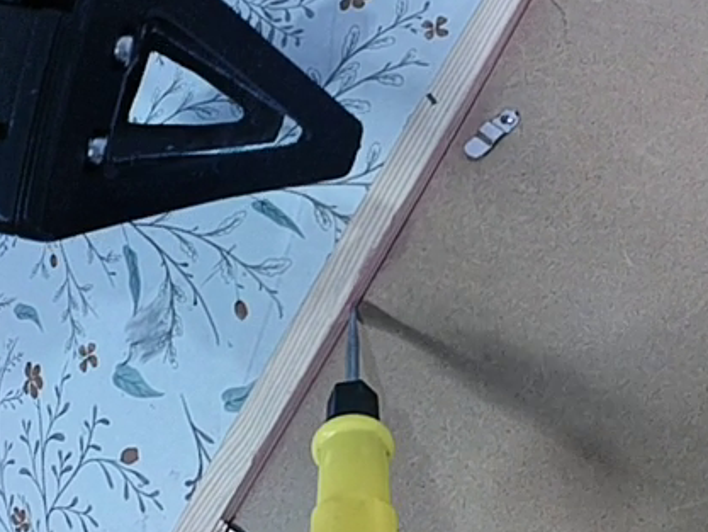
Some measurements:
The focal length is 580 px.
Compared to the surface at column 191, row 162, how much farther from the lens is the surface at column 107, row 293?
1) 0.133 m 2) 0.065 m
1
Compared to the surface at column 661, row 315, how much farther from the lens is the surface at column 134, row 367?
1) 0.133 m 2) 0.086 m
2
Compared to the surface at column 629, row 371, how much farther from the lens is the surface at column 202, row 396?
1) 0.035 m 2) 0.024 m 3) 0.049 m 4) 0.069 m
4
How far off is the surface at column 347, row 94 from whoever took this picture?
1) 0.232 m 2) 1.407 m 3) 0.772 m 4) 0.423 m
1
